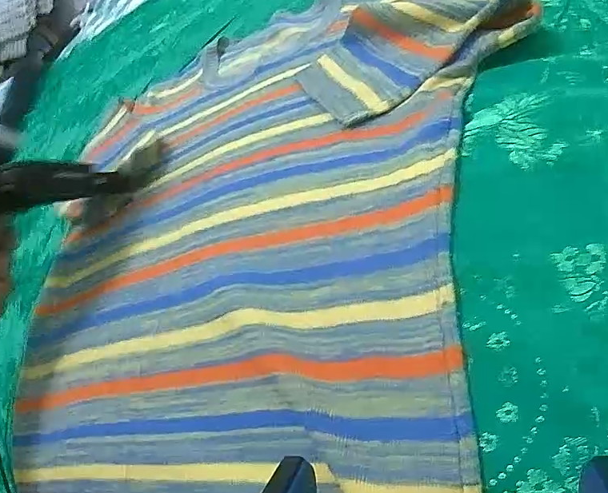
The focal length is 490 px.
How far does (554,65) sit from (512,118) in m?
0.060

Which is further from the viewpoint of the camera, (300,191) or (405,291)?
(300,191)

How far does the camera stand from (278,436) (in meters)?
0.231

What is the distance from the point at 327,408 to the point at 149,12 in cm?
108.2

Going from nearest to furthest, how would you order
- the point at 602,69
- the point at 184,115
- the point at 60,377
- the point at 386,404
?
the point at 386,404
the point at 602,69
the point at 60,377
the point at 184,115

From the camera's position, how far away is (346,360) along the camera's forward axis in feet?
0.756

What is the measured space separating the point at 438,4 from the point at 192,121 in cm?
24.7

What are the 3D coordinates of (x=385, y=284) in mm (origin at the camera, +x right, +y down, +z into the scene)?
(41, 19, 245)

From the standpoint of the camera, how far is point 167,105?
527 mm

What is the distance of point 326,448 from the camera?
211 millimetres

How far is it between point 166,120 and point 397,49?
255mm

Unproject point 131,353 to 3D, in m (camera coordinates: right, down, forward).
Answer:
(-0.121, 0.066, 0.317)

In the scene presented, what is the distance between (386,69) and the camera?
35.8 centimetres

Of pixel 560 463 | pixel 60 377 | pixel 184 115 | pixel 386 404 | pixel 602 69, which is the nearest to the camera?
pixel 560 463

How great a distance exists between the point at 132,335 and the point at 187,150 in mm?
182

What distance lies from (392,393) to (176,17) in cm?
85.2

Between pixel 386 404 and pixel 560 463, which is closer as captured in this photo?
pixel 560 463

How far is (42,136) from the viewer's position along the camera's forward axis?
83.3 cm

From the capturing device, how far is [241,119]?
1.379ft

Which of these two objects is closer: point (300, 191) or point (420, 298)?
point (420, 298)

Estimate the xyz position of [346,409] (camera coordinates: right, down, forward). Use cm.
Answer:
(1.8, 7.4, 21.7)

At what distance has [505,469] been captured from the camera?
0.172 meters

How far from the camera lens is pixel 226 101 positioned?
18.04 inches
